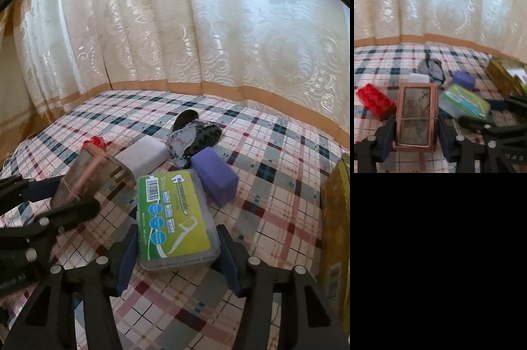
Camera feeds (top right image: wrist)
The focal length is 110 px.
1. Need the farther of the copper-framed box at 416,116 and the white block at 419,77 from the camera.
the white block
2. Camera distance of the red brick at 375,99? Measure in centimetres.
13.2 centimetres
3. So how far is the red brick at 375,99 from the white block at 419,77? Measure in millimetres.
82 millimetres
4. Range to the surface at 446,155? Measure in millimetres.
72 millimetres
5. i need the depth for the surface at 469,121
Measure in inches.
5.3 inches
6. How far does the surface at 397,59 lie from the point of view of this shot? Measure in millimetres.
254 millimetres
